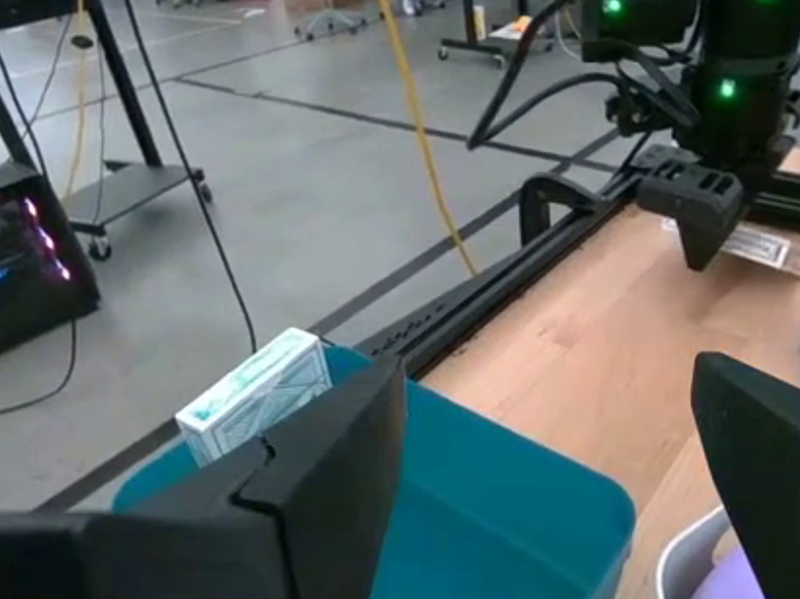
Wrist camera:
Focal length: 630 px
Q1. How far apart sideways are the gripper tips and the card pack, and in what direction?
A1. 11 cm to the left.

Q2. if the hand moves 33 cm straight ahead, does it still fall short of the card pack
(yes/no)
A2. No.

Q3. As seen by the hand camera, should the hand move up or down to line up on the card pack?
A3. Down.

